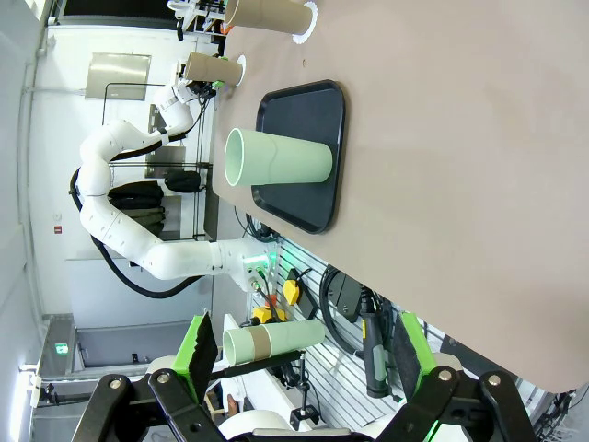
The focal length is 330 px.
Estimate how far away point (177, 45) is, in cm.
366.1
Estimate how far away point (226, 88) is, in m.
1.013
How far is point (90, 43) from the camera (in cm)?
311.8
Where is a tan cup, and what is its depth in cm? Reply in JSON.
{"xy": [203, 68], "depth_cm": 83.9}
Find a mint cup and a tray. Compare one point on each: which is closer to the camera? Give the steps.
Mint cup: at (260, 158), depth ≈ 45.8 cm
Tray: at (307, 110), depth ≈ 59.2 cm
Comparison: 45.8 < 59.2
Closer to the camera: mint cup
